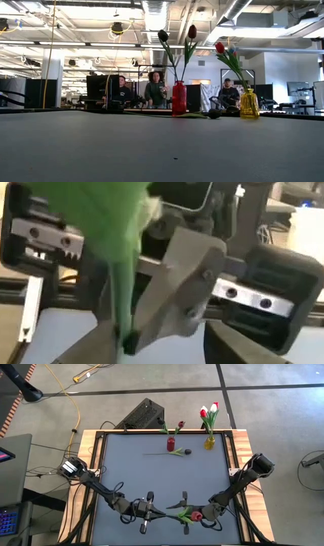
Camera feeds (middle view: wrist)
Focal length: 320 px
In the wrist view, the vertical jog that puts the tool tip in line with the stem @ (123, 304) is 1 centimetre up.
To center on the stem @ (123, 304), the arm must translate left.
